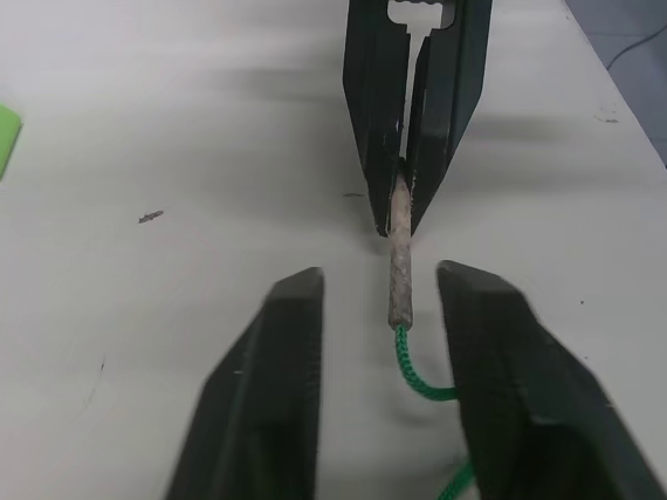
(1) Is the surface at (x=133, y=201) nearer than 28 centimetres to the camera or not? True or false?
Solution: true
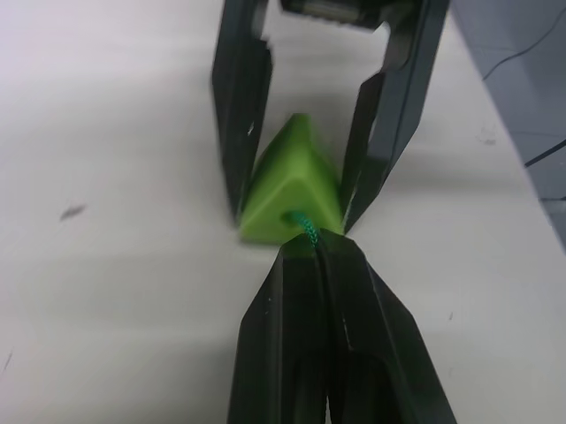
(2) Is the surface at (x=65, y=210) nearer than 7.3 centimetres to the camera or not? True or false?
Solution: false
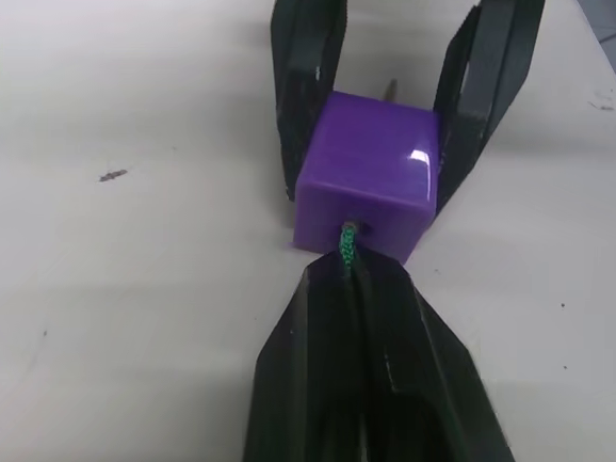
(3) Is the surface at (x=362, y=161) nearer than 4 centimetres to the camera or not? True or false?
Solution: false
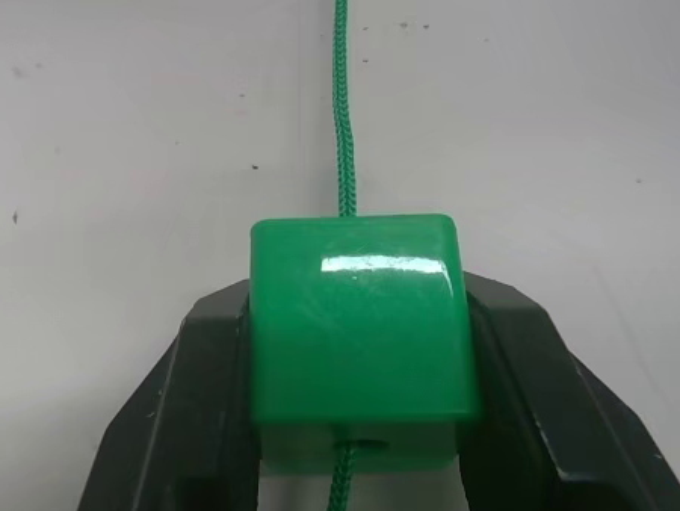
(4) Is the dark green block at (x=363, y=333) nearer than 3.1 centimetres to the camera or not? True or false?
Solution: false
